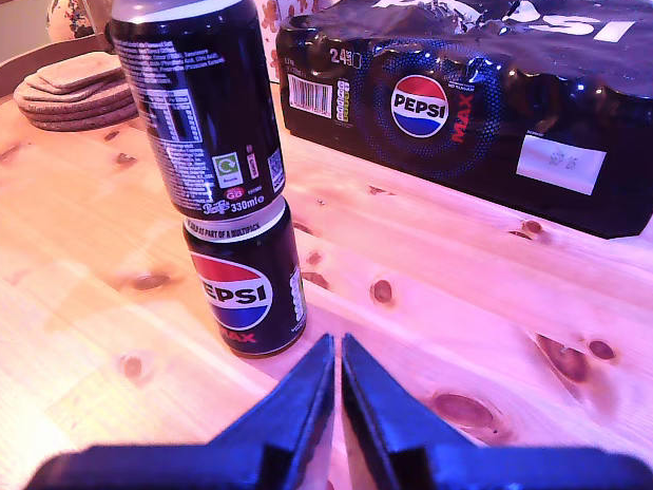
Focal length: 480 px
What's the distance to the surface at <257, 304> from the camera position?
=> 11.6 in.
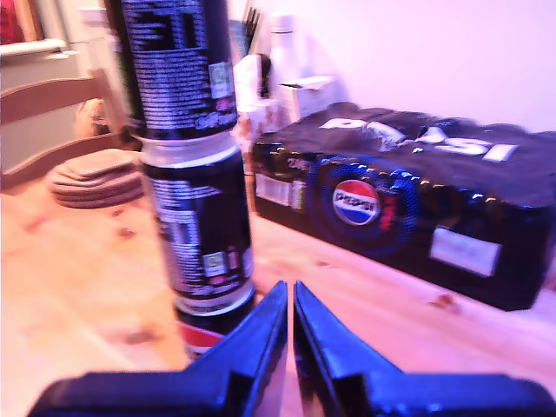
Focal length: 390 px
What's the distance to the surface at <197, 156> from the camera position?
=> 8.8 in.
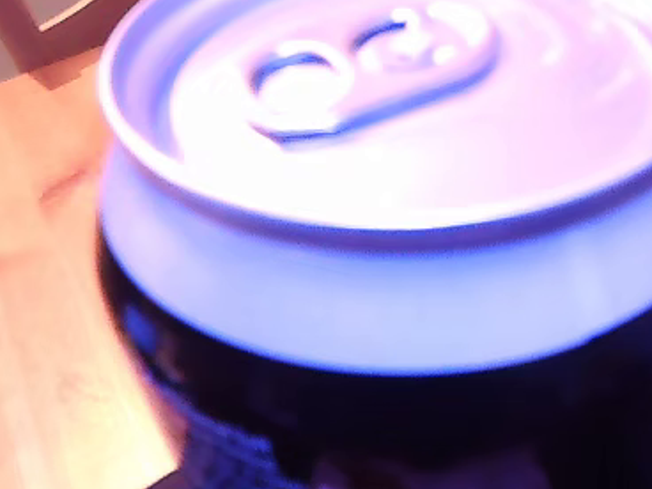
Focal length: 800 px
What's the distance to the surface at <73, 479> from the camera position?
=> 15.8 in.
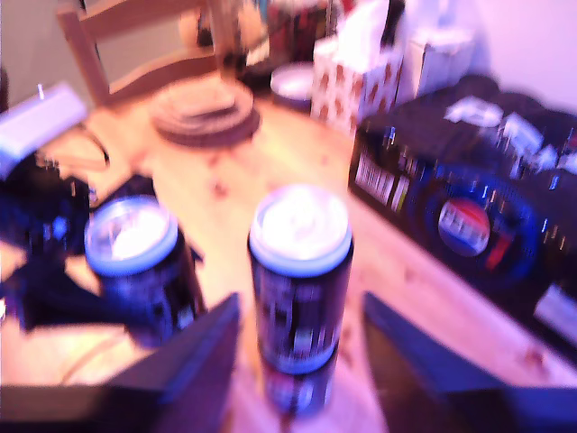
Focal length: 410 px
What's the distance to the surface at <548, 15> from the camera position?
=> 21.4 in.
